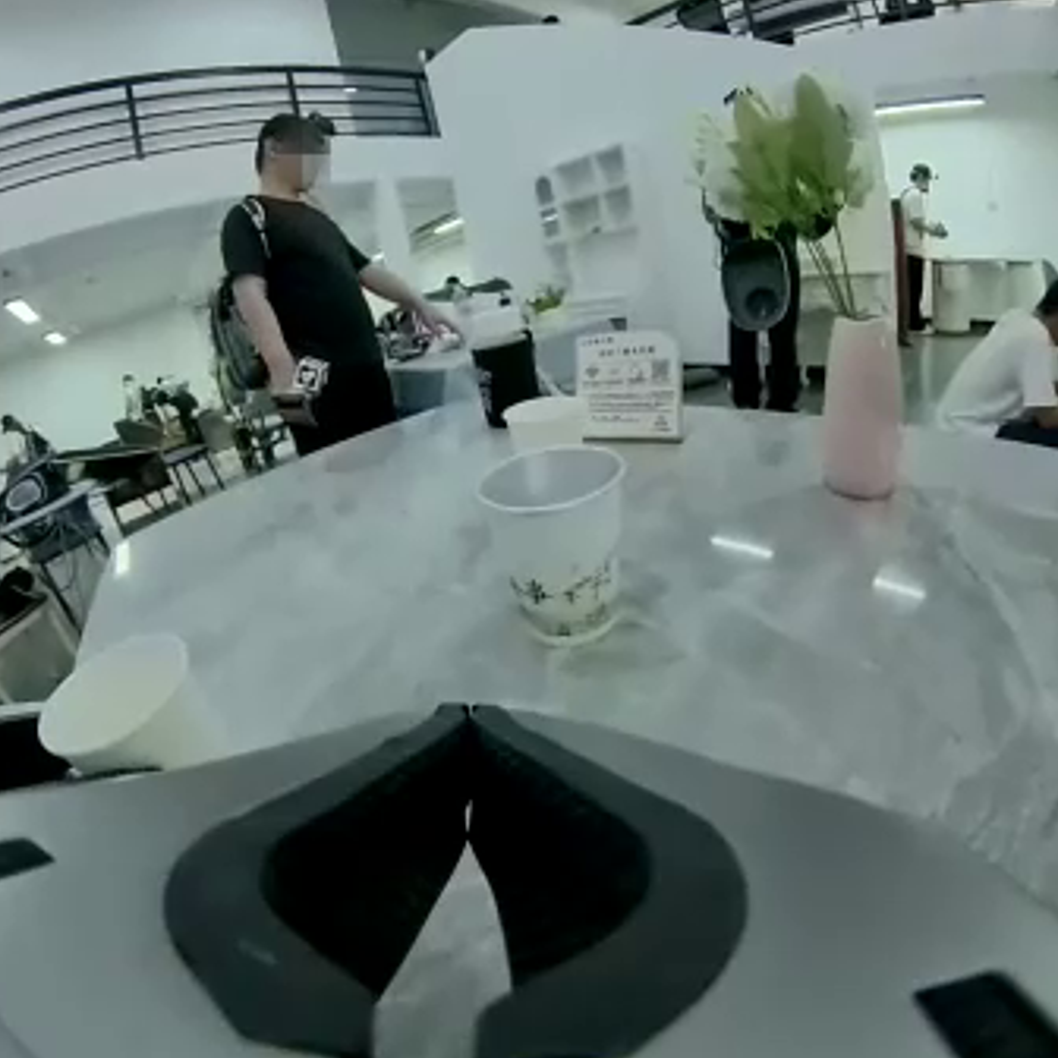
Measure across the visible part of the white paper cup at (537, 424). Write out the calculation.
Actual span ~ 6.6 cm
Edge pixels: (509, 428), (587, 417)
Span in pixels = sqrt((587 - 509)**2 + (428 - 417)**2) = 79 px
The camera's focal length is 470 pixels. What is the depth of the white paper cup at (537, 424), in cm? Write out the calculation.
Depth = focal length * actual span / span in pixels = 470 * 6.6 / 79 = 39.3 cm
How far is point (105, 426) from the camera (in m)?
4.178
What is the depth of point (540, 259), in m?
3.957
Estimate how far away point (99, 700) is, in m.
0.154
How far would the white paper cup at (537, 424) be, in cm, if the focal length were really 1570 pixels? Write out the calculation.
Depth = focal length * actual span / span in pixels = 1570 * 6.6 / 79 = 131.2 cm
